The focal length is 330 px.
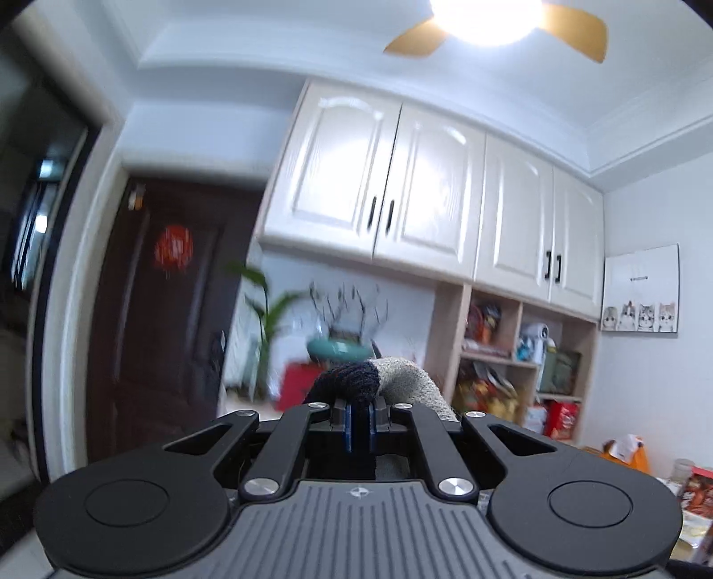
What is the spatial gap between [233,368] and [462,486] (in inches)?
56.55

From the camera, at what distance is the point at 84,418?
4.385 ft

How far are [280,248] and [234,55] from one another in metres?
0.955

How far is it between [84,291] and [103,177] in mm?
649

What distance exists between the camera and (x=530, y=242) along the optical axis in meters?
1.329

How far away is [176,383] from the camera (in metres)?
1.512

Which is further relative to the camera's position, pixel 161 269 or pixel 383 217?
pixel 161 269

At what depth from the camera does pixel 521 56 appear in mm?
1064

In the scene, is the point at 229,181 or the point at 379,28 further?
the point at 229,181

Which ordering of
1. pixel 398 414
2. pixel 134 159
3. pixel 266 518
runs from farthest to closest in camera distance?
1. pixel 134 159
2. pixel 398 414
3. pixel 266 518

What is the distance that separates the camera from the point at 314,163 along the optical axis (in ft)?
3.903

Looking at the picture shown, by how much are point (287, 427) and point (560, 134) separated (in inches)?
75.04

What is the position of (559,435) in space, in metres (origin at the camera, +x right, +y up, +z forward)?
(1.000, -0.634, 1.364)

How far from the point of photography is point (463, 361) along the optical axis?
145.2cm

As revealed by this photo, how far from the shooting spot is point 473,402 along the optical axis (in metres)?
1.358

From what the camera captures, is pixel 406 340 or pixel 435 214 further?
pixel 406 340

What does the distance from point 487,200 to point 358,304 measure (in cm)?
70.9

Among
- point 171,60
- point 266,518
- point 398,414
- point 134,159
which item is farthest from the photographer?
point 134,159

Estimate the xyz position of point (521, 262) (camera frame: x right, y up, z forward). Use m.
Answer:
(0.696, 0.197, 1.316)

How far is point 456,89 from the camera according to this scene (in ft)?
4.083

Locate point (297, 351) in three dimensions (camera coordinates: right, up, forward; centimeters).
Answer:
(-25.3, -17.5, 134.6)

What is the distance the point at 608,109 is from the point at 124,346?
287.5cm

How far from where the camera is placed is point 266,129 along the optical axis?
4.930 feet
